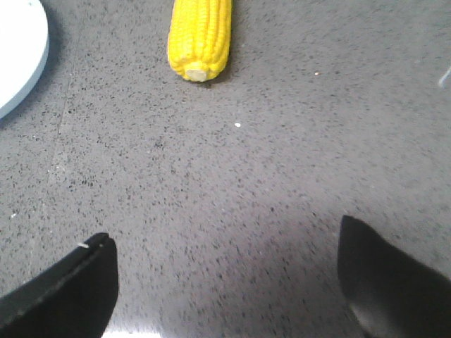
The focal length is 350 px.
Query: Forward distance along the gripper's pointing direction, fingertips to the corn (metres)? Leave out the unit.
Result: 0.194
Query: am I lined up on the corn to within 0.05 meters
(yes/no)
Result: no
